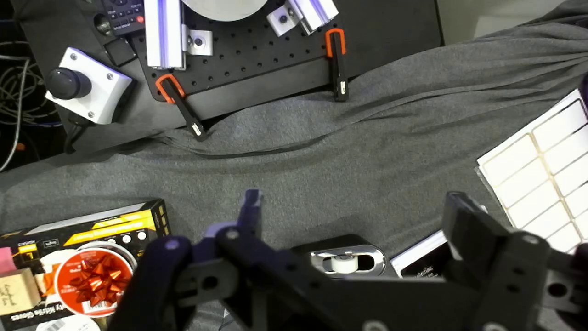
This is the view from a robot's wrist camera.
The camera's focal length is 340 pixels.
Estimate how far from the lens the tabletop at 367,179 is.
[A] 57.5 cm
[B] 197.5 cm
[C] 365.8 cm
[D] 106.6 cm
A
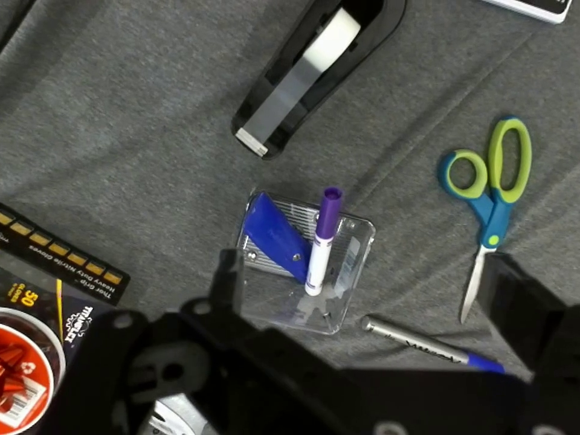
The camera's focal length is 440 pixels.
Estimate how far from the lens the black tape dispenser at 289,85 is.
[A] 32.6 cm
[B] 15.2 cm
A
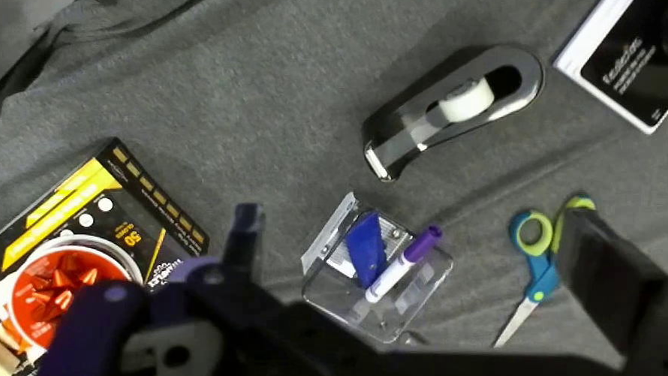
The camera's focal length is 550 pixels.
Estimate how far from the lens the marker at 403,264 is.
[A] 14.4 cm
[B] 48.3 cm
[C] 88.5 cm
[D] 26.3 cm
B
